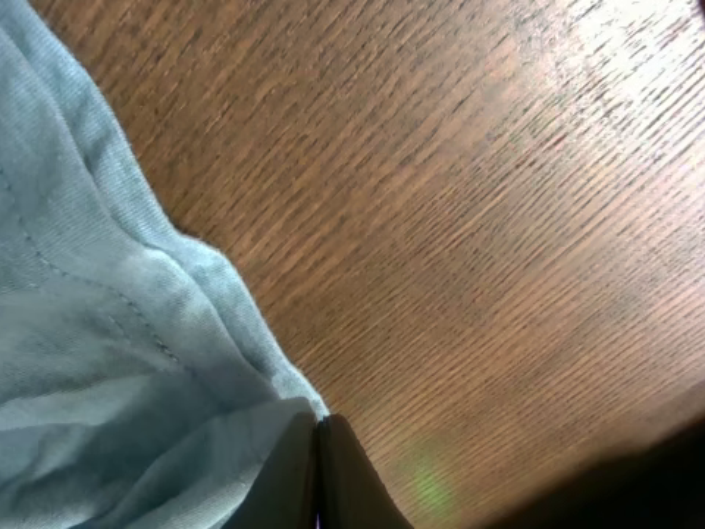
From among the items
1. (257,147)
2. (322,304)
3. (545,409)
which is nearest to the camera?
(257,147)

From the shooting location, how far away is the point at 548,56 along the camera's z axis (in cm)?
8.5

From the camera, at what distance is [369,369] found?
12.0cm

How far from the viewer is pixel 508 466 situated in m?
0.15

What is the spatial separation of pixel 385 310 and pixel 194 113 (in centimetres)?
5.9

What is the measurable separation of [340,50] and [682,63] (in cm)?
6.3

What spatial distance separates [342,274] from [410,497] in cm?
9.2

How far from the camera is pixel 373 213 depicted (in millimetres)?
97

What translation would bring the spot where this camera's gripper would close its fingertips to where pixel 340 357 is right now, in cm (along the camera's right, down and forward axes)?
(0.4, -1.2, 2.2)

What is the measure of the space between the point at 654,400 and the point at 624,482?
0.04 metres

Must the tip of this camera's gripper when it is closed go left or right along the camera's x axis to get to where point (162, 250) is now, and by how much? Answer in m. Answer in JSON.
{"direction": "left", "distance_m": 0.030}

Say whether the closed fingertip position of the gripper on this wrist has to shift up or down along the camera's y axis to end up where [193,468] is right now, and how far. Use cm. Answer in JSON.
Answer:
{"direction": "down", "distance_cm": 1.9}

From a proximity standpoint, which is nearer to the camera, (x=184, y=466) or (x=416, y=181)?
(x=416, y=181)

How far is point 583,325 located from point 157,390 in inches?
4.20

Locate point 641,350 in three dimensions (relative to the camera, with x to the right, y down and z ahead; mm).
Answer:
(77, 23, 133)

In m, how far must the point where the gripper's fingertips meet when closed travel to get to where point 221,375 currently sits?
0.03

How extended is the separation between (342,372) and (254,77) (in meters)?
0.07

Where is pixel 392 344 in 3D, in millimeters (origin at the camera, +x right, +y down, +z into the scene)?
(10, 19, 117)

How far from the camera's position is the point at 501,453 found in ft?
0.49

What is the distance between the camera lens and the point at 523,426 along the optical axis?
0.14m

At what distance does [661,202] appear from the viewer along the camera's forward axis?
0.350 feet

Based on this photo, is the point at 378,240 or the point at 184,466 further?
the point at 184,466

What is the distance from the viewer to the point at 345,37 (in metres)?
0.08

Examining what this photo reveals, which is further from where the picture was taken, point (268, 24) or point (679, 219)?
point (679, 219)

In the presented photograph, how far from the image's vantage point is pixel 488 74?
0.09 m

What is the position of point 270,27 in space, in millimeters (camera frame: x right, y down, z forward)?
(-13, -38, 75)

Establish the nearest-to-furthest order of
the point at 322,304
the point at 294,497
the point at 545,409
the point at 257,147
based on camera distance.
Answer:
the point at 294,497 < the point at 257,147 < the point at 322,304 < the point at 545,409
